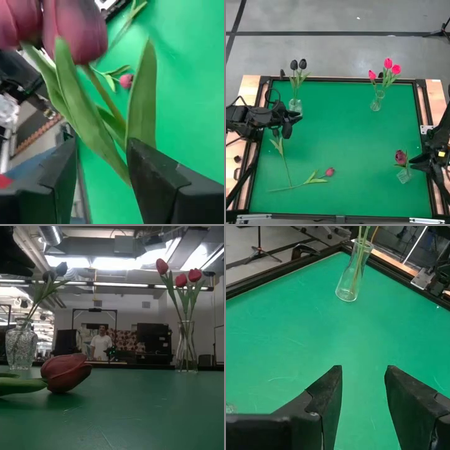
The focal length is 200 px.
**Question:** If I'm looking through this camera, how far away is the heads at (73, 28)? Use a full sentence.
**Answer:** The distance from the camera to the heads at (73, 28) comes out to 9.5cm.

**Question:** I want to know how far the point at (5, 146) is from the camera. Answer in a sentence.
**Answer:** In camera coordinates, the point at (5, 146) has a depth of 297.6cm.

**Question:** From the viewpoint of this shot, is the point at (17, 133) under 700cm away? Return a boolean.
**Answer:** true

**Question:** what's the real distance the point at (17, 133) to the heads at (73, 28)
Answer in a sentence.
**Answer:** distance from the point at (17, 133) to the heads at (73, 28) is roughly 337.0cm

**Question:** Compute the depth of the point at (223, 72) in camera coordinates. Answer in a sentence.
**Answer:** The estimated depth of the point at (223, 72) from the camera is 37.9cm.

**Question:** how much further is the point at (14, 130) than the point at (62, 18) from the cam
Answer in a sentence.
**Answer:** The camera's distance to the point at (14, 130) is greater than its distance to the point at (62, 18) by 311.6cm.

**Question:** depth of the point at (216, 175)
Answer in a sentence.
**Answer:** Relative to the camera, the point at (216, 175) sits at a depth of 30.4cm.

**Question:** distance camera the point at (106, 73)
Tell me briefly.
**Answer:** The point at (106, 73) appears at a camera distance of 59.8cm.

